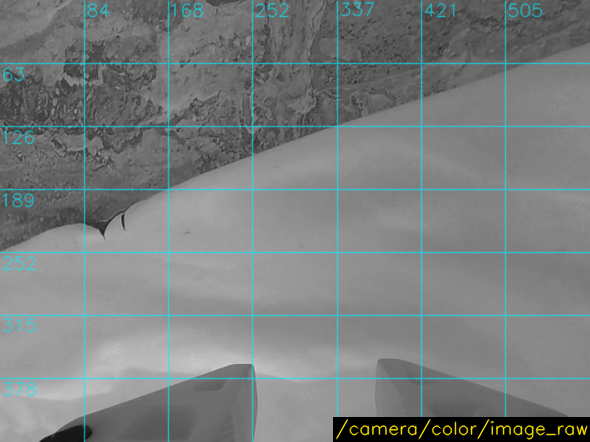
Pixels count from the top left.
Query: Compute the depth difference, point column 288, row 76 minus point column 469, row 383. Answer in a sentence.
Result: Seen from the camera, point column 288, row 76 lies further off than point column 469, row 383 by about 6.0 centimeters.
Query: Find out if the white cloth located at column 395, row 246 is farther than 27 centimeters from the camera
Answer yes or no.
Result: no
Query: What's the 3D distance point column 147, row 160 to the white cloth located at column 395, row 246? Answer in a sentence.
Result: The white cloth located at column 395, row 246 lies at a distance from point column 147, row 160 of about 10.3 centimeters.
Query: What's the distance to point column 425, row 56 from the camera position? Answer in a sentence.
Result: Seen from the camera, point column 425, row 56 lies at a depth of 11.8 centimeters.
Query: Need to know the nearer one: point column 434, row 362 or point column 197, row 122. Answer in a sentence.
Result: Between point column 434, row 362 and point column 197, row 122, the lens is nearest to point column 434, row 362.
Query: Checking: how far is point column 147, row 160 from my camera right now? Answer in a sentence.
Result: From the viewpoint of this photo, point column 147, row 160 is 16.6 centimeters away.
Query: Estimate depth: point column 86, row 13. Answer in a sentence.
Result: The distance from the camera to point column 86, row 13 is 16.6 centimeters.
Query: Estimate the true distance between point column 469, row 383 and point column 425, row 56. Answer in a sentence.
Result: The distance from point column 469, row 383 to point column 425, row 56 is 8.9 centimeters.
